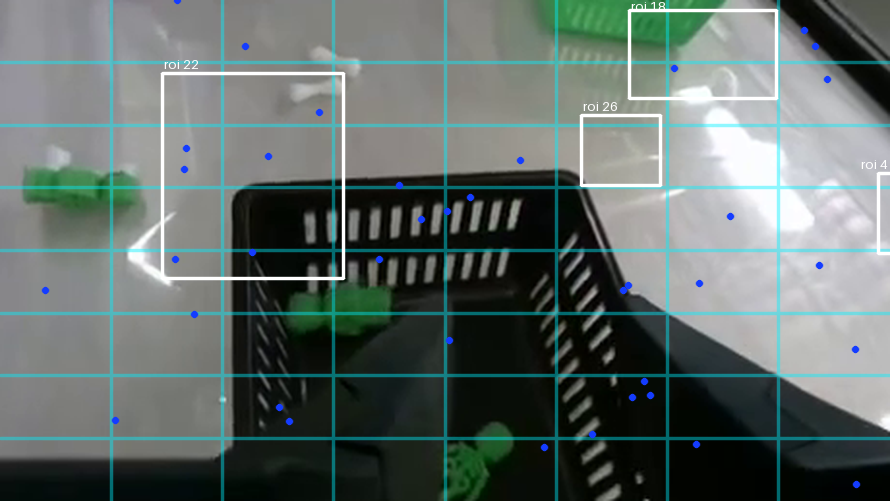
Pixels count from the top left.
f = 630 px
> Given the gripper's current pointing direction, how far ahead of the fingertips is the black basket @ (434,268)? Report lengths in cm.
Around 11 centimeters forward.
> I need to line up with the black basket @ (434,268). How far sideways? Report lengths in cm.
Looks like 3 centimeters to the left.
